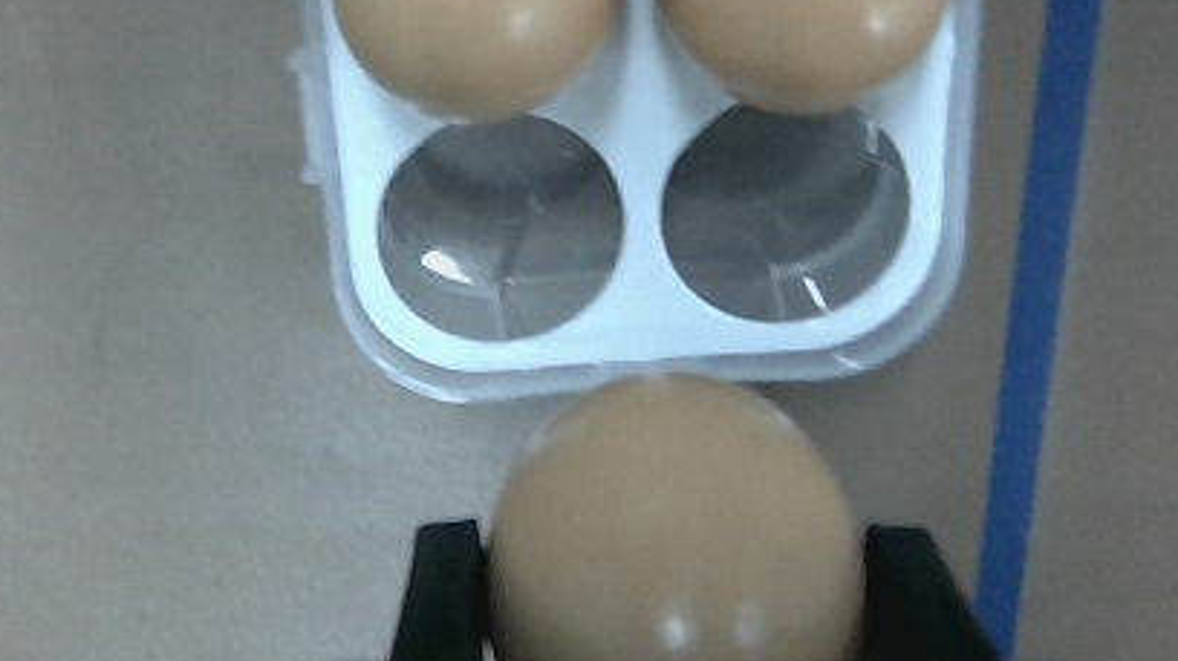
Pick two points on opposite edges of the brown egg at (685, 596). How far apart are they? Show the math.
True span ≈ 3.8 cm
Opposite edges: (489, 596), (864, 596)
Span in the image = 864 − 489 = 375 px
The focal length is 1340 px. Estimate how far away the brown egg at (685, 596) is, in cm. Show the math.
Depth = focal length × true span / span in the image = 1340 × 3.8 / 375 = 13.6 cm
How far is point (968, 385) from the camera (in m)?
0.260
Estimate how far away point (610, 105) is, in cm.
21.0
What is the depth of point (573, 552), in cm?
13.4
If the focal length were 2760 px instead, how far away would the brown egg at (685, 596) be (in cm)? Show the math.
Depth = focal length × true span / span in the image = 2760 × 3.8 / 375 = 28.0 cm
